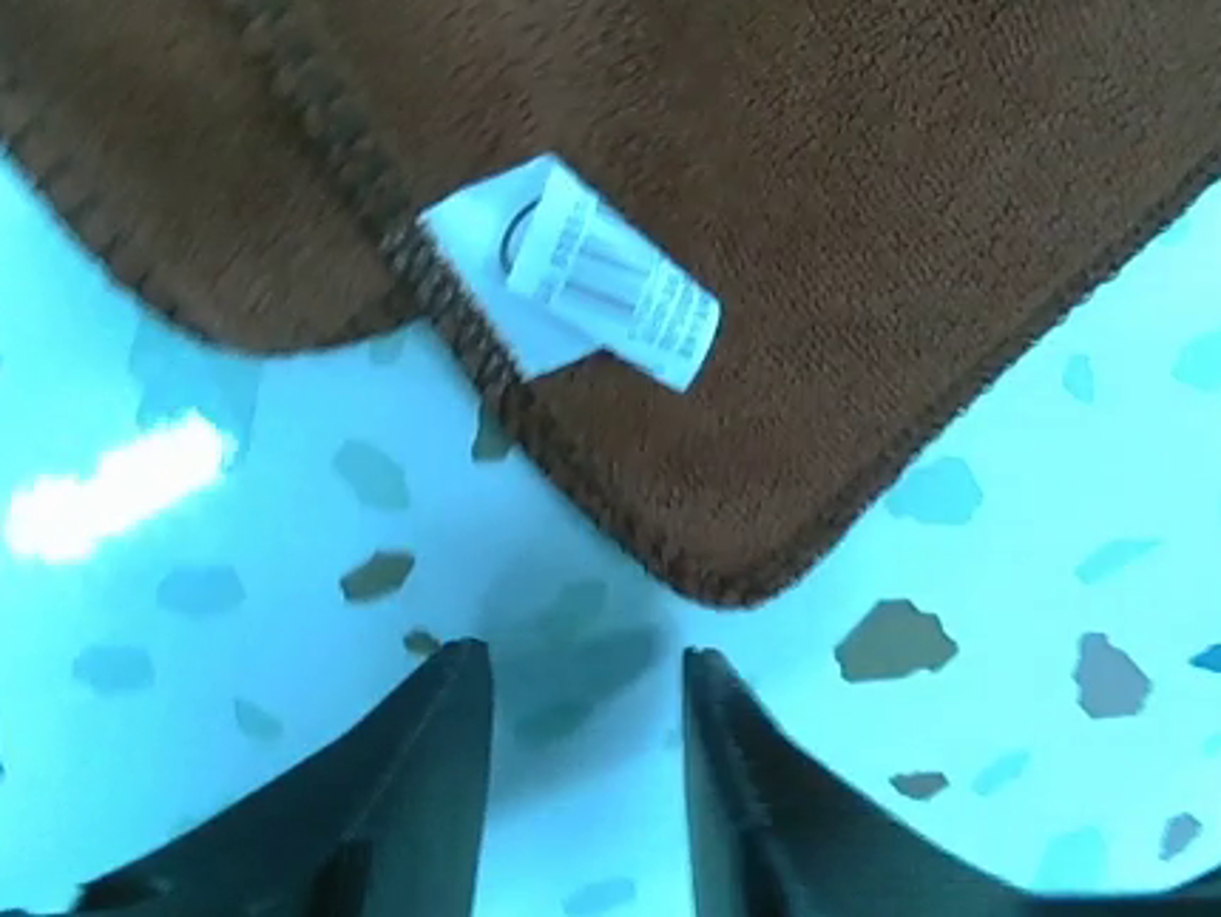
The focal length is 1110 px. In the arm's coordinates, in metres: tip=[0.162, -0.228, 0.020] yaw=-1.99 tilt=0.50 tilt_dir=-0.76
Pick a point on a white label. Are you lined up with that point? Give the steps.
White label: at (583, 262)
Going straight down, the gripper lands at: (571, 629)
Offset right in the picture: about 0.001 m
Offset up in the picture: about 0.055 m
Picture right, in the arm's axes = (cos(yaw), sin(yaw)) = (cos(-1.99), sin(-1.99)) = (-0.407, -0.913)
Picture up, in the arm's axes = (-sin(yaw), cos(yaw)) = (0.913, -0.407)
Move = offset right * picture right + offset up * picture up = 0.001 * (-0.407, -0.913) + 0.055 * (0.913, -0.407) = (0.050, -0.023) m
Target = tip + move = (0.162, -0.228) + (0.050, -0.023) = (0.212, -0.251) m
Distance to move = sqrt(0.050^2 + (-0.023)^2) = 0.055 m
Lined up (within 0.02 m)? 0.055 >= 0.02, so no
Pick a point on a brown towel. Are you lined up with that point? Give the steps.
Brown towel: at (898, 55)
Going straight down, the gripper lands at: (571, 629)
Offset right in the picture: about 0.039 m
Offset up in the picture: about 0.077 m
Picture right, in the arm's axes = (cos(yaw), sin(yaw)) = (cos(-1.99), sin(-1.99)) = (-0.407, -0.913)
Picture up, in the arm's axes = (-sin(yaw), cos(yaw)) = (0.913, -0.407)
Move = offset right * picture right + offset up * picture up = 0.039 * (-0.407, -0.913) + 0.077 * (0.913, -0.407) = (0.054, -0.067) m
Target = tip + move = (0.162, -0.228) + (0.054, -0.067) = (0.216, -0.295) m
Distance to move = sqrt(0.054^2 + (-0.067)^2) = 0.086 m
Lined up (within 0.02 m)? 0.086 >= 0.02, so no
